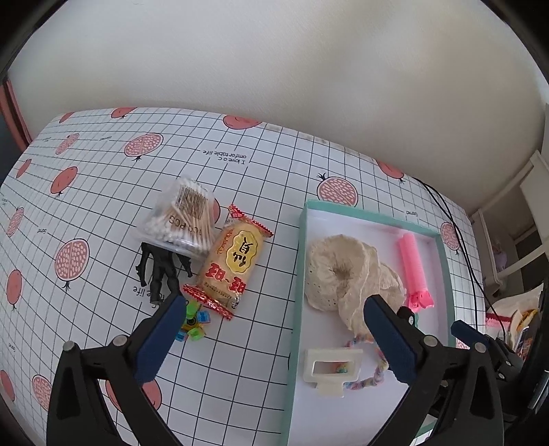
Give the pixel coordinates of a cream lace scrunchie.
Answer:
(343, 271)

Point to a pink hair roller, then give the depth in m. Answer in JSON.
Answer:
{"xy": [413, 271], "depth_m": 0.222}

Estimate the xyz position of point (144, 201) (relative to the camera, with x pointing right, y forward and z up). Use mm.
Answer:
(-166, 232, 44)

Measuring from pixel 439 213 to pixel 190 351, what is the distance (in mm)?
464

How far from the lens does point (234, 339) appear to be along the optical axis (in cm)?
18.1

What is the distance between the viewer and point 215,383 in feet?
0.52

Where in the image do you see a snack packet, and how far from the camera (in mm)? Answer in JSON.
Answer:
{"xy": [233, 264], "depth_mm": 187}

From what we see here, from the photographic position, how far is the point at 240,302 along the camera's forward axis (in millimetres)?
199

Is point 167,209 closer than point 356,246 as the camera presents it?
Yes

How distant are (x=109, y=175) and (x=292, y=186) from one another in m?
0.28

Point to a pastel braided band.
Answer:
(367,381)

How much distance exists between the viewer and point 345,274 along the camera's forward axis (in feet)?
0.69

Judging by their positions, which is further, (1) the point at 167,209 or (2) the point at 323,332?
(2) the point at 323,332

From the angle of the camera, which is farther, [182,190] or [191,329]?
[182,190]

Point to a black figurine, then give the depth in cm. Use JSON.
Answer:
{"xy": [159, 271], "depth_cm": 18.1}

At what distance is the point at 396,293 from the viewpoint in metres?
0.19

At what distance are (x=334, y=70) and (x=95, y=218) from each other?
439 mm

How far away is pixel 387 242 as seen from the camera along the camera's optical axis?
0.845ft

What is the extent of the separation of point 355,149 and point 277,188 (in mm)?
243

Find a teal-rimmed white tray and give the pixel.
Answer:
[297, 261]

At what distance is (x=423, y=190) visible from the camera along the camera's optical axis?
1.111 feet

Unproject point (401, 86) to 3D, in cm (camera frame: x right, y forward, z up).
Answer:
(22.9, 25.3, 26.6)

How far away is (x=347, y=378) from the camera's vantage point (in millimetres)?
149
